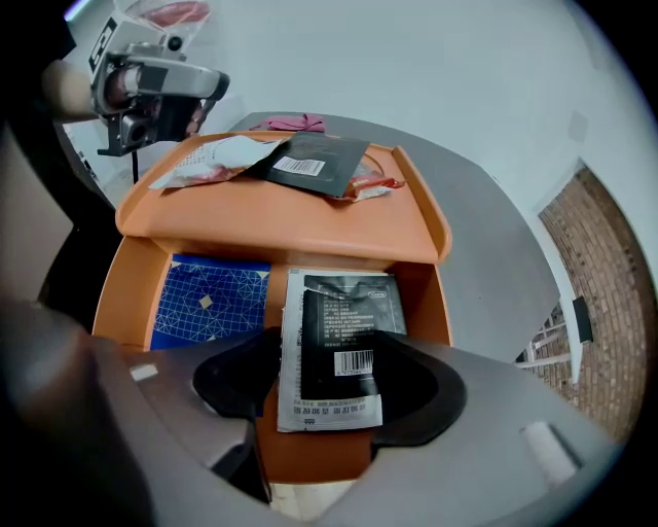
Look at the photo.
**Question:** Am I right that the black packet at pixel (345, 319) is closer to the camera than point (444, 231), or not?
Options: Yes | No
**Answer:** No

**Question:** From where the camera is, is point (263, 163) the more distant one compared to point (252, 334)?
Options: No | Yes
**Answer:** Yes

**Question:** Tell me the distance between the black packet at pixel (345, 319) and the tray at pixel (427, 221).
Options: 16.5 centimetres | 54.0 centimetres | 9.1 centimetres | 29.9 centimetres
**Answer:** 9.1 centimetres

